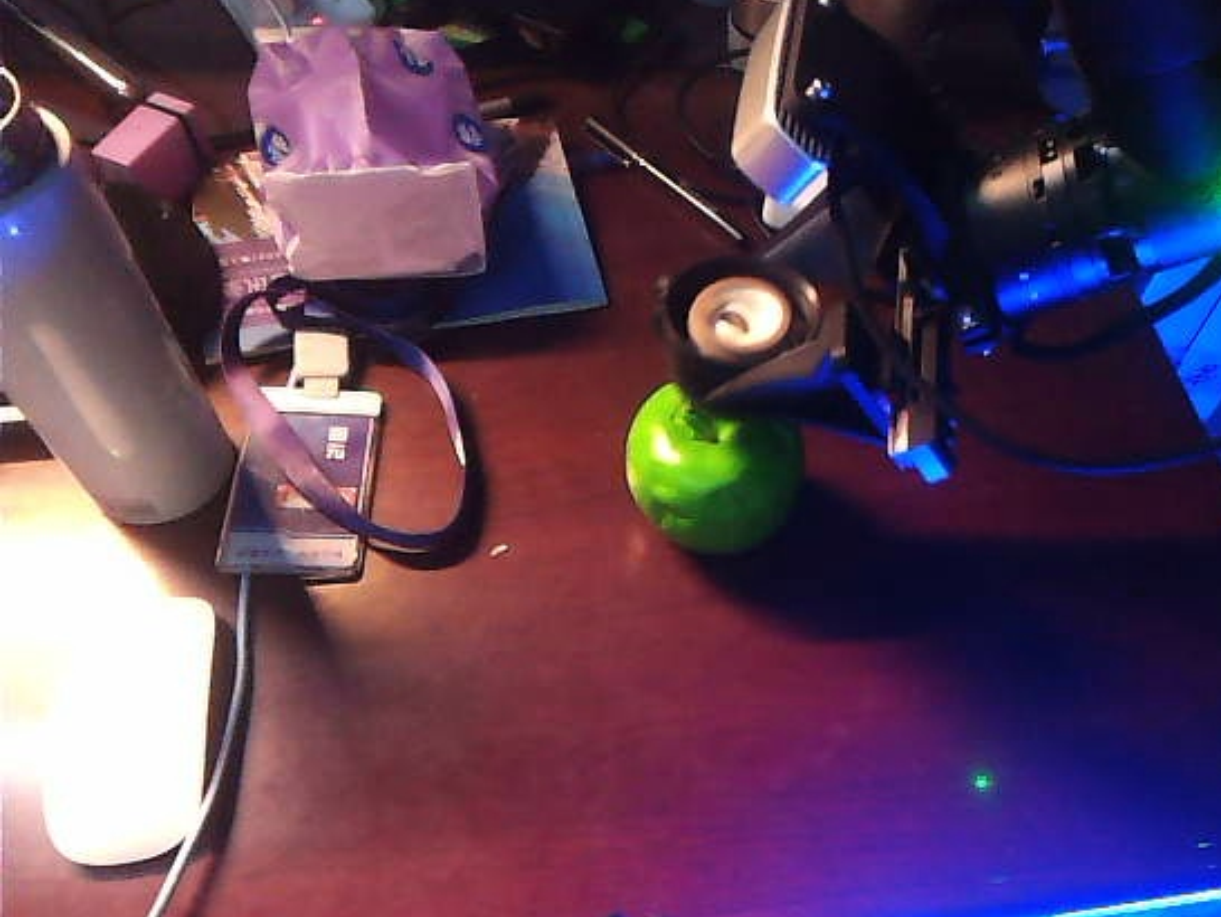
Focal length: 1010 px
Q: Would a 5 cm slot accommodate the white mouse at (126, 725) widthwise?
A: Nope
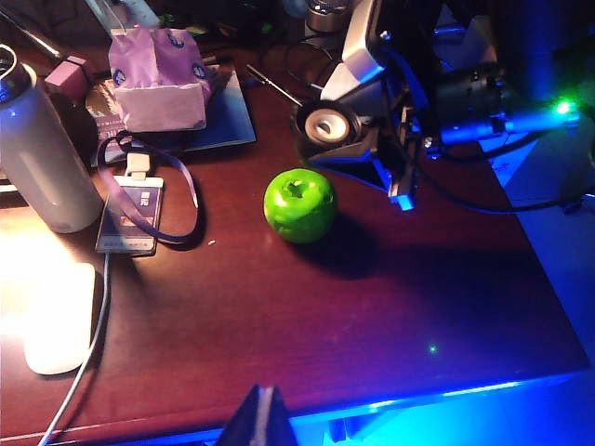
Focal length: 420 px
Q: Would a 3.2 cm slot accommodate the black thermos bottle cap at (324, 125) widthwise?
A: Nope
